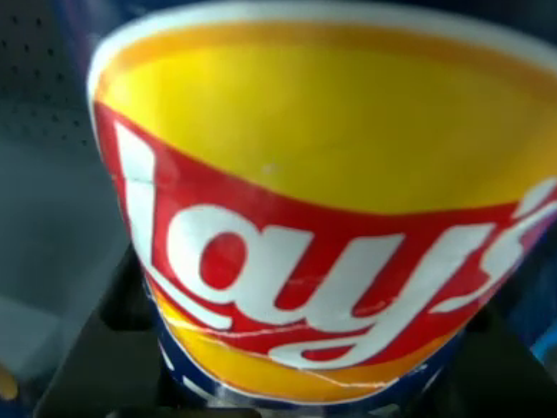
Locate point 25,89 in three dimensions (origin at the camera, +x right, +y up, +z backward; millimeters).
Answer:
(-233, 110, -410)

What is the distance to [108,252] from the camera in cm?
38.0

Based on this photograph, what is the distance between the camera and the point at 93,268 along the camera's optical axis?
0.369 meters

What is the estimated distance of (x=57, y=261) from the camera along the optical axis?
377 mm

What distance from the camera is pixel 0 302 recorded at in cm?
35.0

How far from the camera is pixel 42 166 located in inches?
18.24

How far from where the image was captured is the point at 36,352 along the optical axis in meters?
0.320

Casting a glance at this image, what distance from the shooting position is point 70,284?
0.361 m

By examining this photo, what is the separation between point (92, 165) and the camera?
17.66 inches

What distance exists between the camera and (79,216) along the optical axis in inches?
16.20
